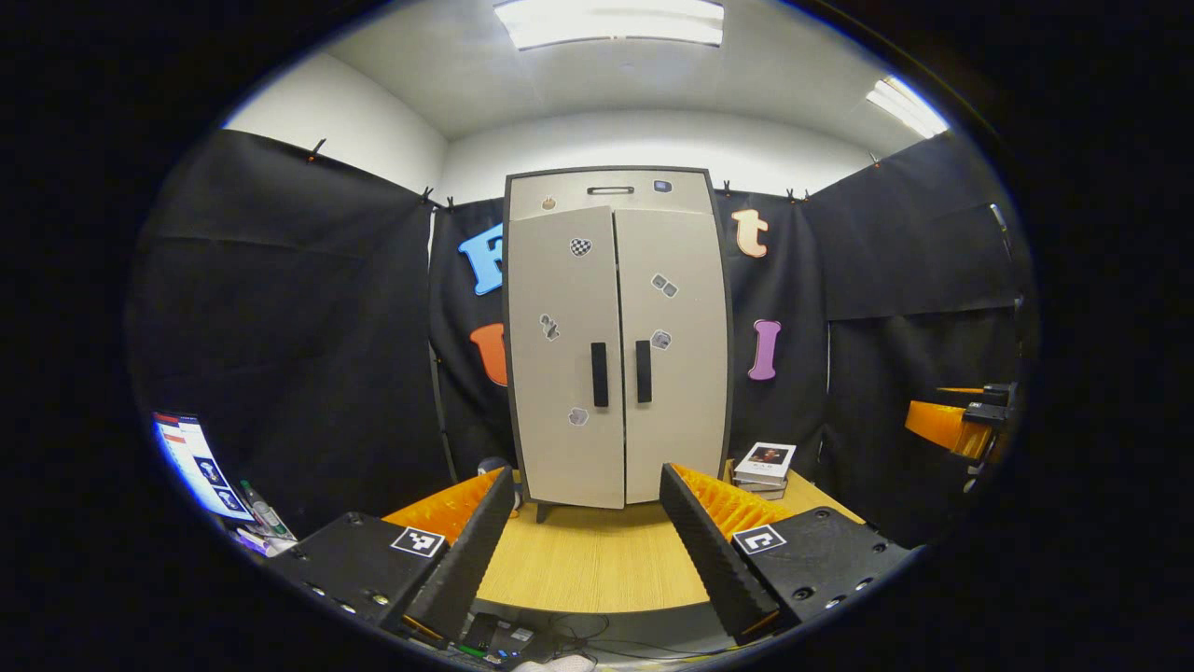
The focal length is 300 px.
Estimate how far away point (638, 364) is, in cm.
54.1
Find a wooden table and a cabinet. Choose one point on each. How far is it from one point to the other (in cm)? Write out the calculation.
Wooden table: at (597, 561), depth ≈ 50.8 cm
Cabinet: at (616, 345), depth ≈ 54.2 cm
Difference across the image ≈ 56.9 cm
Depth difference = 54.2 − 50.8 = 3.4 cm
Distance = √(difference across the image² + depth difference²) = √(56.9² + 3.4²) = 57.0 cm
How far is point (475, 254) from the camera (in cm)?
118.0
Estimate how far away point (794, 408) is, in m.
1.082
